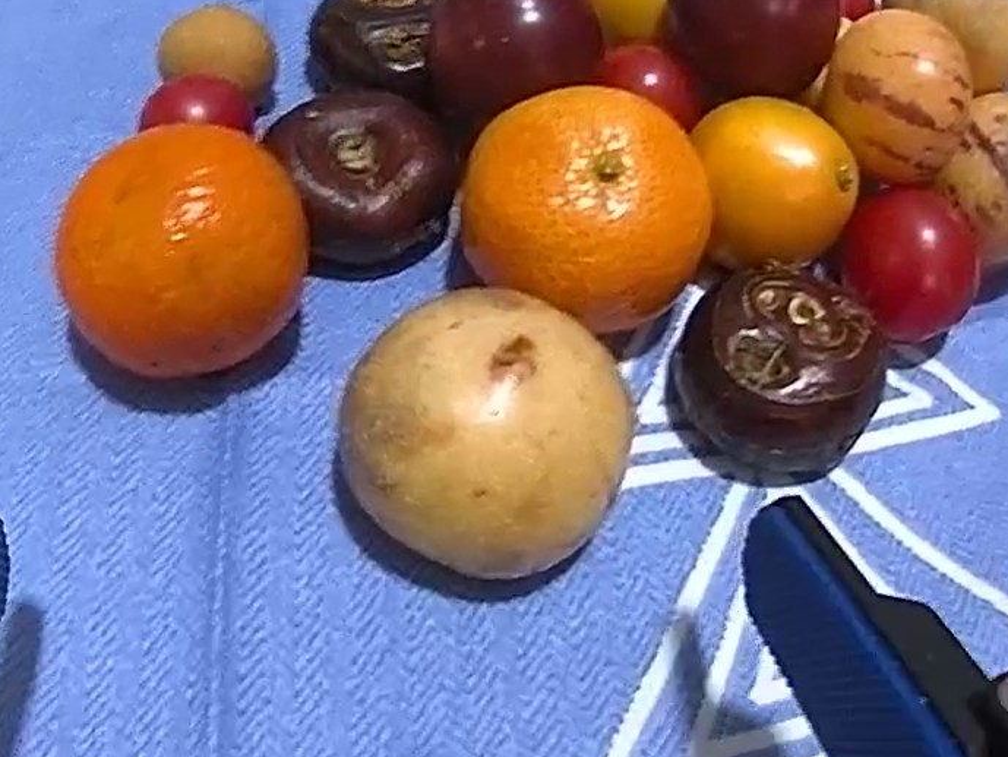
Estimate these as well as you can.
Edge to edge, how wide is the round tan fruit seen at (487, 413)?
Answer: Approx. 44 millimeters
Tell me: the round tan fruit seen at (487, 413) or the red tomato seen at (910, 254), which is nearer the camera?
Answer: The round tan fruit
